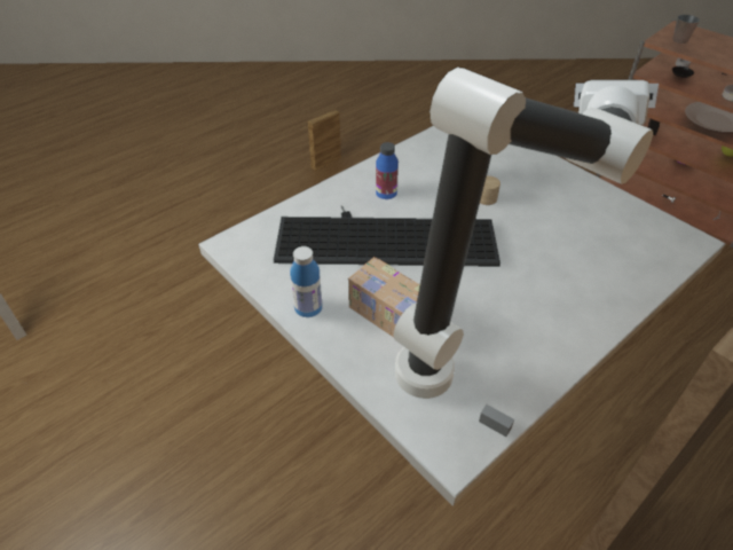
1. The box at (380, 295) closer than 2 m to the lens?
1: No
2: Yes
2: Yes
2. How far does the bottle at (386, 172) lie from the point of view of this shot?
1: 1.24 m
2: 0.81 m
1: 1.24 m
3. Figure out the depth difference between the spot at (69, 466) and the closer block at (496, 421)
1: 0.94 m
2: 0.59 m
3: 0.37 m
1: 0.94 m
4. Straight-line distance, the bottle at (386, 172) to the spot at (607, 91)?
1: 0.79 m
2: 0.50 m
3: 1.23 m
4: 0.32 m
2: 0.50 m
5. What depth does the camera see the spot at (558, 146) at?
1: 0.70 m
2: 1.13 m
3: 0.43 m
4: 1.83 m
1: 0.70 m
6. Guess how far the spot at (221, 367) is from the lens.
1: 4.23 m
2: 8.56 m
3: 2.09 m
3: 2.09 m
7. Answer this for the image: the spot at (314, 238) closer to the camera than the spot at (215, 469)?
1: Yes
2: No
1: Yes
